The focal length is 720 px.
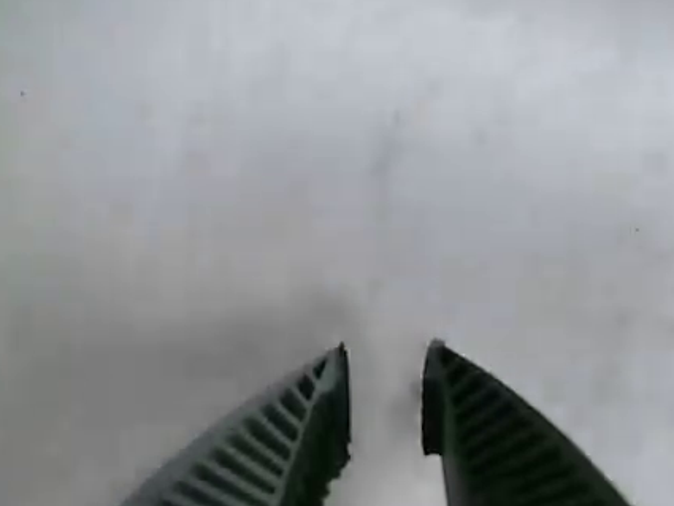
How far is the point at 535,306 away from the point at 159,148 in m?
0.083

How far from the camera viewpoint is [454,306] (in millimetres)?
140

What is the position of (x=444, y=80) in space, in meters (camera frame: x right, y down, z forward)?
(0.023, -0.037, 0.151)

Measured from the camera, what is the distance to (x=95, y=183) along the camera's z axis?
150mm

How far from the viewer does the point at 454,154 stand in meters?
0.148

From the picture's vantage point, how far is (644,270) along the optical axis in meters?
0.141

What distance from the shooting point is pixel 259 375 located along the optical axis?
0.140 m

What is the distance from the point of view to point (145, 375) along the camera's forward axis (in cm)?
14.1

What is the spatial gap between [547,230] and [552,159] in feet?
0.051

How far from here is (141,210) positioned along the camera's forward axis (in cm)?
14.8

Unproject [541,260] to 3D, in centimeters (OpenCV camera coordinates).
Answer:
(4.1, 0.2, 14.2)

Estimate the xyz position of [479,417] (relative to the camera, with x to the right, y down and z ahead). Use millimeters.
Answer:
(21, 24, 104)

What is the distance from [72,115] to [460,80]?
82 mm

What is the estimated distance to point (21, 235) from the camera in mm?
148

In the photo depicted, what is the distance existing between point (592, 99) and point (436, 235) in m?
0.045

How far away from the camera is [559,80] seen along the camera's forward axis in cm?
15.1
